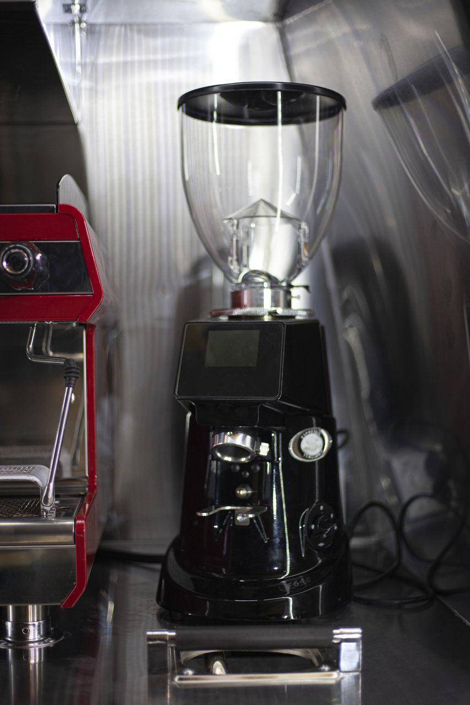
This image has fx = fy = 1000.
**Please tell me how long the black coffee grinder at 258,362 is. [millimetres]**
about 622mm

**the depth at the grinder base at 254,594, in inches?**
about 43.7in

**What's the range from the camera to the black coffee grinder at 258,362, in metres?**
about 1.094m

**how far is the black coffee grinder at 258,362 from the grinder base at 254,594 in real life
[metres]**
about 0.258m

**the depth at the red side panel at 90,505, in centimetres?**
about 113.0cm

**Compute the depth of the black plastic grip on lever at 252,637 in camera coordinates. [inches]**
about 42.6in

